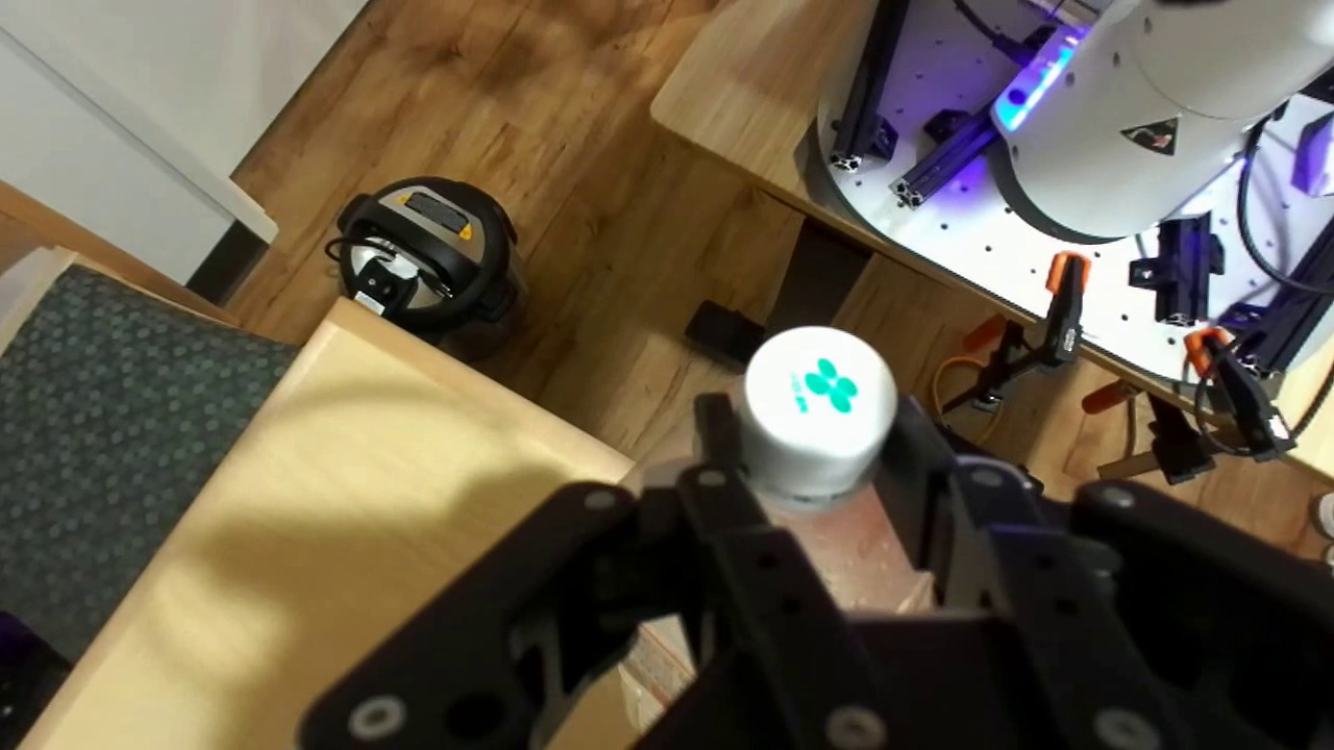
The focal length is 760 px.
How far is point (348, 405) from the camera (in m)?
0.64
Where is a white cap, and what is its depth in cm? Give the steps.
Location: (818, 405)
Edge pixels: (788, 501), (838, 329)
Size in pixels = sqrt((838 - 788)^2 + (501 - 329)^2) = 179 px
Physical size: about 3.7 cm
Distance from the camera = focal length * physical size / size in pixels = 760 * 3.7 / 179 = 15.7 cm
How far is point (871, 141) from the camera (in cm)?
63.8
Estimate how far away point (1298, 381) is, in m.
0.61
